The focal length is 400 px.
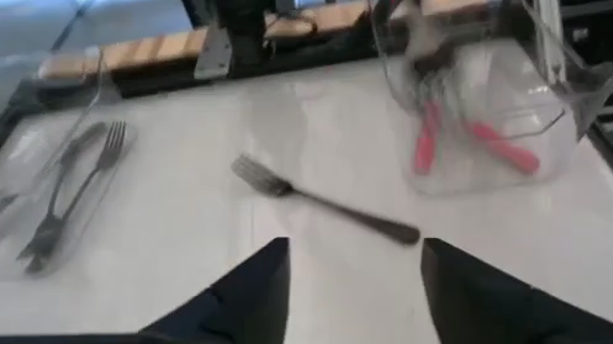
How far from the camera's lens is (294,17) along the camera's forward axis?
53.4 centimetres

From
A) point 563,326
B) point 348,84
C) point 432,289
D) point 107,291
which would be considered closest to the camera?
point 563,326

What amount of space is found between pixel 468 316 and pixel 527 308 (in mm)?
15

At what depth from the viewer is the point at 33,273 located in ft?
0.96

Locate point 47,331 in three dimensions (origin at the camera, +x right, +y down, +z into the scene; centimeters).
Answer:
(-17.4, 10.7, 26.8)

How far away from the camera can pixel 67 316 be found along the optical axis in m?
0.28

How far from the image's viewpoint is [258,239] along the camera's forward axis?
1.290 feet

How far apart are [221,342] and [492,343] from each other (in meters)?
0.05

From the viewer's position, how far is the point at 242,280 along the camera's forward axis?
78mm

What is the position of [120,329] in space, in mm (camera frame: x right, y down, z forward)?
(-134, 114, 287)

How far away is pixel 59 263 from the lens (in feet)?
1.00

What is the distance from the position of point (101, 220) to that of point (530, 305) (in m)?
0.35

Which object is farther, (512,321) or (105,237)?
(105,237)

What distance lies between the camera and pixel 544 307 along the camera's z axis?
65mm

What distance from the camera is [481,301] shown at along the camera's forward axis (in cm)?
7.3

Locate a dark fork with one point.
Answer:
(322, 200)

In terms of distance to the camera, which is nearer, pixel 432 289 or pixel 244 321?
pixel 244 321

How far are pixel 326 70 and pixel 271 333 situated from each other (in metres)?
0.51
